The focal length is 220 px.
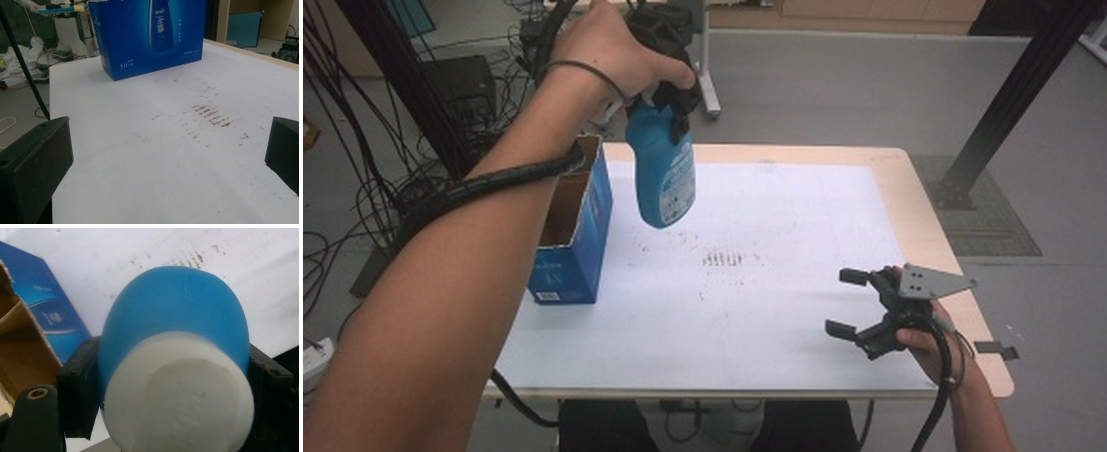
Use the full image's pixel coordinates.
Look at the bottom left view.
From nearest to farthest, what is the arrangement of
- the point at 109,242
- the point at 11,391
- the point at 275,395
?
the point at 275,395 → the point at 11,391 → the point at 109,242

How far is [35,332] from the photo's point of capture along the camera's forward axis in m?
0.411

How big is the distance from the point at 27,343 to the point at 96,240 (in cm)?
22.4

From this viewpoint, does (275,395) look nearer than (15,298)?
Yes

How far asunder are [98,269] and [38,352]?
0.623 feet

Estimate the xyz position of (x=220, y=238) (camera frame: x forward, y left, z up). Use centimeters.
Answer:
(39.4, -12.8, 18.4)

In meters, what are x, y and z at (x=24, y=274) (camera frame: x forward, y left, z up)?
(0.291, 0.174, 0.091)

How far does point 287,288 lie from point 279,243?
0.273 feet

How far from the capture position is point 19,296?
0.251m

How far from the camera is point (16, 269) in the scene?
0.908 ft

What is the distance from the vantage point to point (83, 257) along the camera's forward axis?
1.303 feet

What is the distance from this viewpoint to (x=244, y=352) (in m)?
0.085

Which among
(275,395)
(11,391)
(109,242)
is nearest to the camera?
(275,395)

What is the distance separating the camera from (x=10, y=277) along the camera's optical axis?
252 millimetres

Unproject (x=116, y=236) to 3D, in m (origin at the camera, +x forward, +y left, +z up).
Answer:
(0.391, 0.061, 0.190)

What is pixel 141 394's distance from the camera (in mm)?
57

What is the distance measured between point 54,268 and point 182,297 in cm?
39.3

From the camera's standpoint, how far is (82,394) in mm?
73

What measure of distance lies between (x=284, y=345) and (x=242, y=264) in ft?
0.591

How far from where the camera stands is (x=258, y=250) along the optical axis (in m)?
0.399

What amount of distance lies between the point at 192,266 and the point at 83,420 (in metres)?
0.378

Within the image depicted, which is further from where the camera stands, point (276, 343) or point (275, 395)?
point (276, 343)

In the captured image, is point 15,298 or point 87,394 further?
point 15,298
